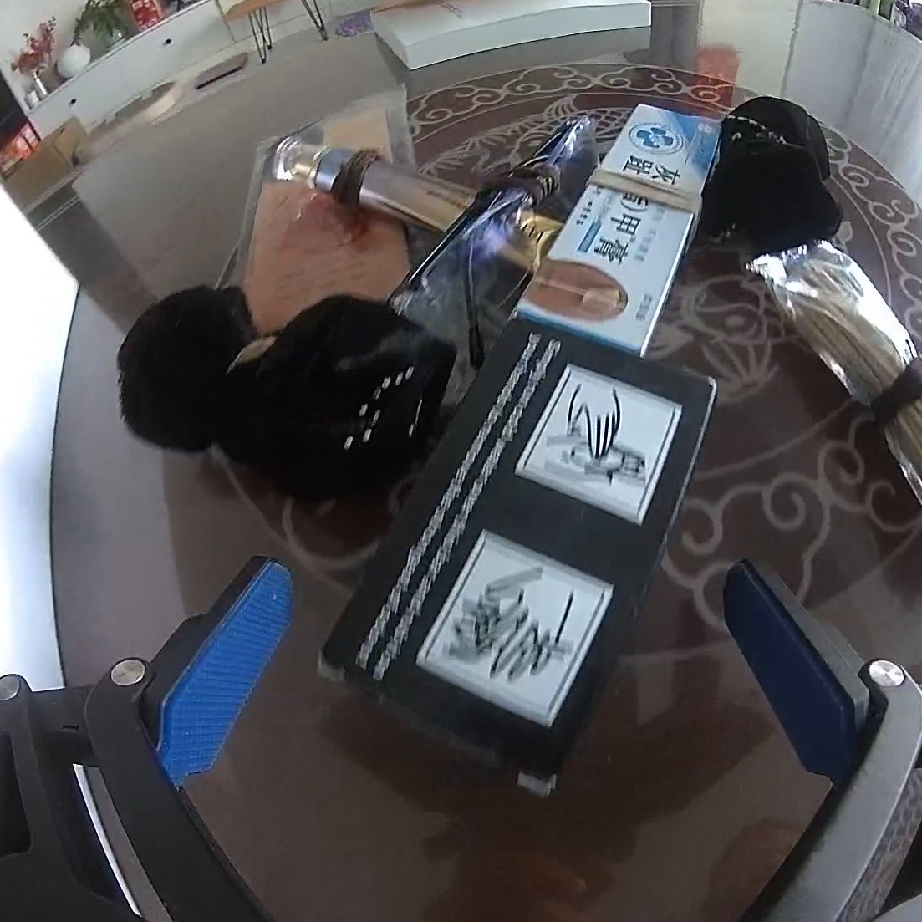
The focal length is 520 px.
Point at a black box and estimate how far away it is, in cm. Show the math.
Pixel: (525, 547)
Opposite edges: (422, 474), (644, 597)
Span in the image = sqrt((644 - 422)**2 + (597 - 474)**2) = 254 px
Actual span ~ 5.6 cm
Distance from the camera = focal length * actual span / span in the image = 520 * 5.6 / 254 = 11.5 cm
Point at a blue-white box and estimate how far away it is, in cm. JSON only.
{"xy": [625, 229], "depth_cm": 16.5}
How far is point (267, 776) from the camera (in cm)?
11.1
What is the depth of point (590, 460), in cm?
11.4
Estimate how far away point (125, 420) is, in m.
0.139
